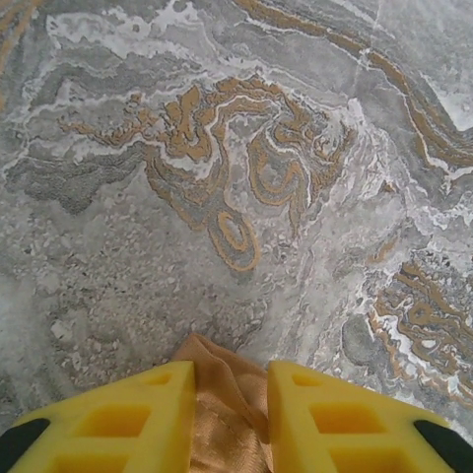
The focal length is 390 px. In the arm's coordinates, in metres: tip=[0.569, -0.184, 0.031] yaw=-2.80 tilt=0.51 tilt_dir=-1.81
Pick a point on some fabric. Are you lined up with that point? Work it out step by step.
Fabric: at (231, 439)
Spot straight below the gripper: (230, 382)
Gap right in the picture ≈ 0.000 m
Gap up in the picture ≈ -0.014 m
Picture right, in the arm's axes = (cos(yaw), sin(yaw)) = (cos(-2.80), sin(-2.80)) = (-0.942, -0.335)
Picture up, in the arm's axes = (-sin(yaw), cos(yaw)) = (0.335, -0.942)
Move = gap right × picture right + gap up × picture up = 0.000 × (-0.942, -0.335) + (-0.014) × (0.335, -0.942) = (-0.005, 0.013) m
Goal = tip + move = (0.569, -0.184) + (-0.005, 0.013) = (0.564, -0.171) m
Length of the move = √((-0.005)² + 0.013²) = 0.014 m
Lined up (within 0.02 m)? 0.014 < 0.02, so yes
